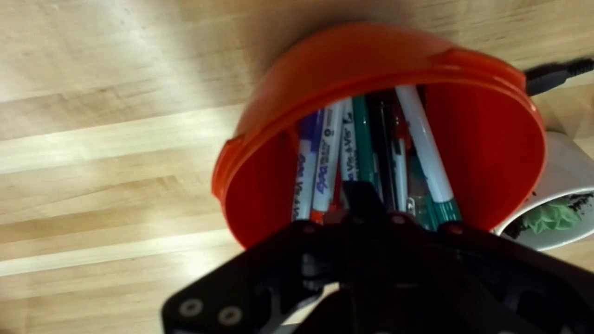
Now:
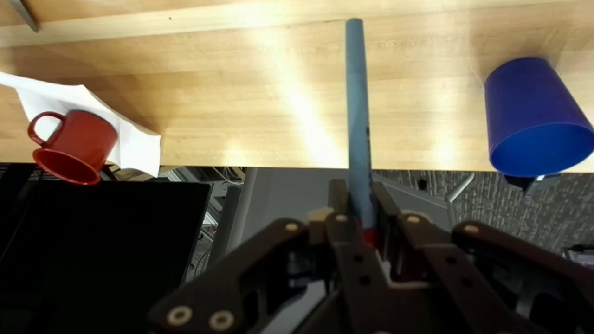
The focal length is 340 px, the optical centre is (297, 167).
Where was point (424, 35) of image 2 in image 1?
hidden
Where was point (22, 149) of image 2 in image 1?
out of view
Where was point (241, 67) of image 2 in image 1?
[91, 287]
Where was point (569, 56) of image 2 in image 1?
hidden
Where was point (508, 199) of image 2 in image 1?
hidden
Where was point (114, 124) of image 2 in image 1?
out of view
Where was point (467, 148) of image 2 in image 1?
hidden
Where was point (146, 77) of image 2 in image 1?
out of view
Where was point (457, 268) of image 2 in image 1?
on the gripper
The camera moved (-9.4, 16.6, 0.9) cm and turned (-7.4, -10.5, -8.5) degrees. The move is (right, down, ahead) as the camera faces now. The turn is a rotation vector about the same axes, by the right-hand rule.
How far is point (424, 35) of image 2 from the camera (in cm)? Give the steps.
Match in image 1: hidden, so can't triangulate
Depth by eye ~ 33.2 cm
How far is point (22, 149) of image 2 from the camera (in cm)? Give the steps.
Match in image 1: out of view, so can't triangulate
Depth by eye ~ 63.4 cm
